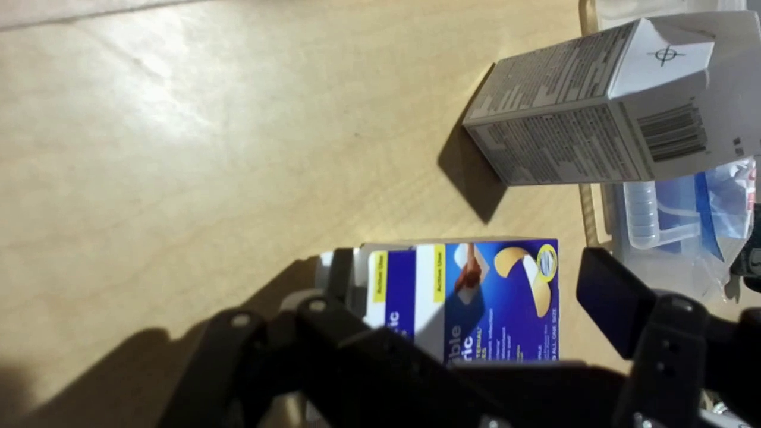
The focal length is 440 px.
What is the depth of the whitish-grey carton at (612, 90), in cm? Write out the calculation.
True size ≈ 6.7 cm
Edges: (607, 29), (621, 181)
Size in pixels = √((621 − 607)² + (181 − 29)²) = 153 px
Distance = focal length × true size / size in pixels = 440 × 6.7 / 153 = 19.3 cm
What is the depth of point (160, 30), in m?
0.14
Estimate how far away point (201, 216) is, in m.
0.14
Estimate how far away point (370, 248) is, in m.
0.16
